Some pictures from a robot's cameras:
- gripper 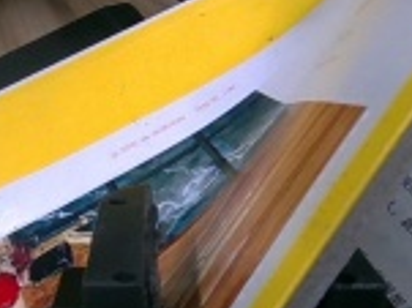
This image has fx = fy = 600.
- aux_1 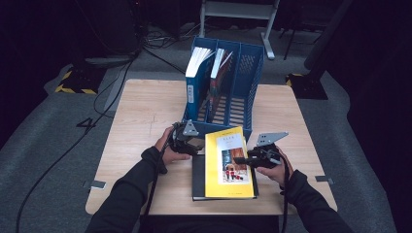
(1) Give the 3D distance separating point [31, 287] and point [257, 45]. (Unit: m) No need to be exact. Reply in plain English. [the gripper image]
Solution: It's about 0.08 metres.
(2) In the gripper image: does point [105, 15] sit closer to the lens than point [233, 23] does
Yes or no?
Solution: no
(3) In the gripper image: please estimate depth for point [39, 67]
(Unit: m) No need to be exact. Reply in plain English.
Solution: Its depth is about 0.21 metres.
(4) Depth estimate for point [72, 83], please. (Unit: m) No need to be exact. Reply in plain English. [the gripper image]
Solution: 0.17 metres from the camera.
